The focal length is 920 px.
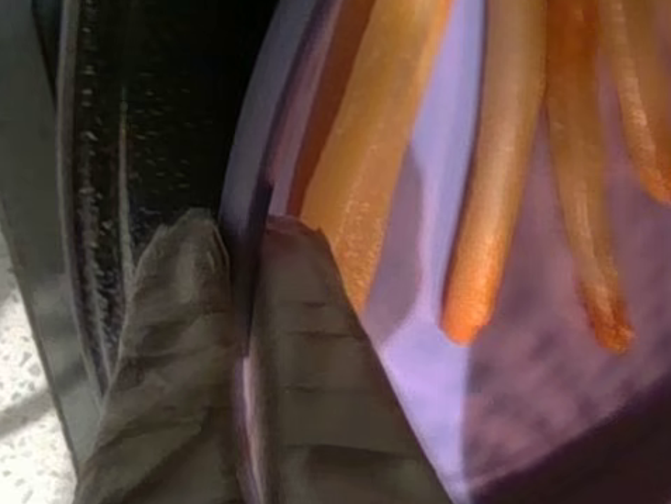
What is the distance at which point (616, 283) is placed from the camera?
0.775 ft

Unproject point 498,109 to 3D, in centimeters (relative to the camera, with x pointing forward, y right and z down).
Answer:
(18.7, 2.9, -2.7)

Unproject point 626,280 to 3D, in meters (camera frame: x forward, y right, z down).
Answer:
(0.239, 0.067, 0.007)

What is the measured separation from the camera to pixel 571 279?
23.0 cm

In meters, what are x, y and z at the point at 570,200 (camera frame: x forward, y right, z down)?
(0.217, 0.049, -0.011)

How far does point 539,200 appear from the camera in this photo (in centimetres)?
21.3

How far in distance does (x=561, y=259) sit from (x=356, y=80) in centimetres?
9.3

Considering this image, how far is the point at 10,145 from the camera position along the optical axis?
0.182m

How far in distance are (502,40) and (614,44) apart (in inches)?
1.36

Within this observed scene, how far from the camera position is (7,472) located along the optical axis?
0.218 metres

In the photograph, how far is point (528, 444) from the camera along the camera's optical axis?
0.790 ft

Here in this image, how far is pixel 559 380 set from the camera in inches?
9.41

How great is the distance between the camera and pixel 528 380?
0.234 metres

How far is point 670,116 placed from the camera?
222 millimetres
